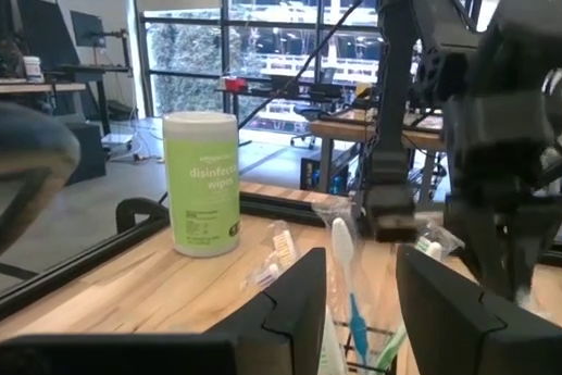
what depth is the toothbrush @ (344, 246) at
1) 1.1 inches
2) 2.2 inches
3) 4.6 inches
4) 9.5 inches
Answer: 4
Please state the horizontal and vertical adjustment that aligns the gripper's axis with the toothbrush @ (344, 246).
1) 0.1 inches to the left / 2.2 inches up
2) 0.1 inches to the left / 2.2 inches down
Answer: 2
